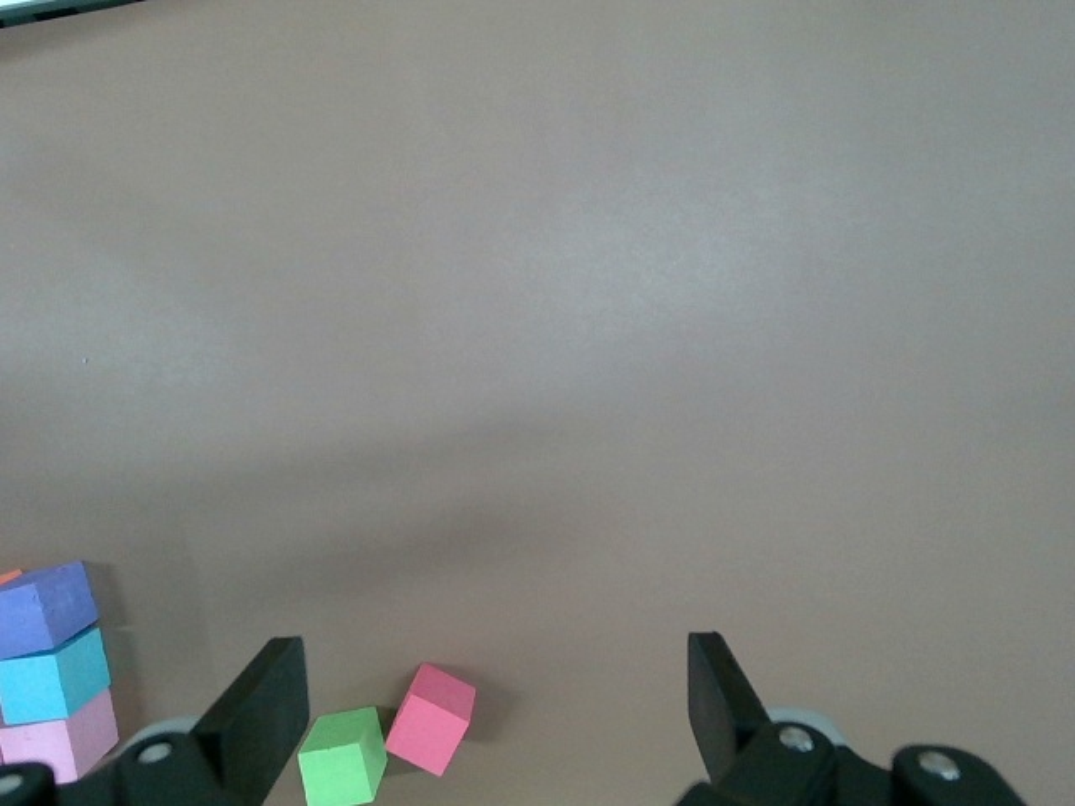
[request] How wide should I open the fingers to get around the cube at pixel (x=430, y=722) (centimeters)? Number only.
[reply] 5.9
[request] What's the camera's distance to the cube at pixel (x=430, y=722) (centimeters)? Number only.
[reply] 58.2
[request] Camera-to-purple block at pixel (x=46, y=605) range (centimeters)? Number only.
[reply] 58.2
